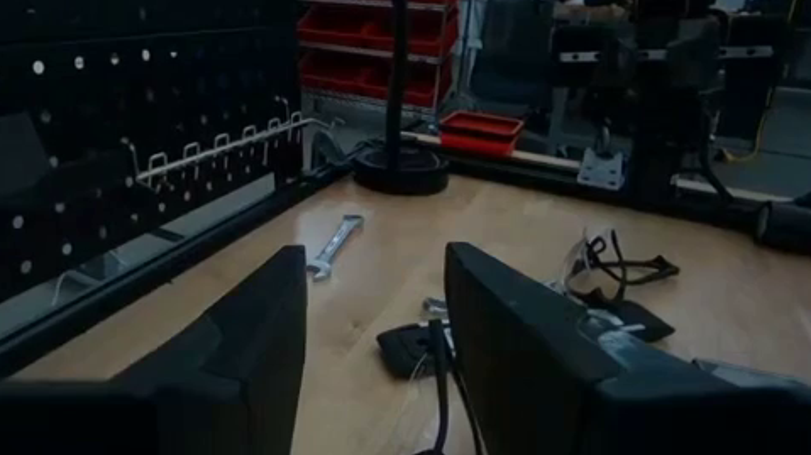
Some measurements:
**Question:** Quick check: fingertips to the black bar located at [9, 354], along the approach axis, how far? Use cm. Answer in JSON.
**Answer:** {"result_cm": 19.0}

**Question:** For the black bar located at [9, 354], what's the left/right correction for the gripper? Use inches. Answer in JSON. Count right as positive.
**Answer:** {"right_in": -8.4}

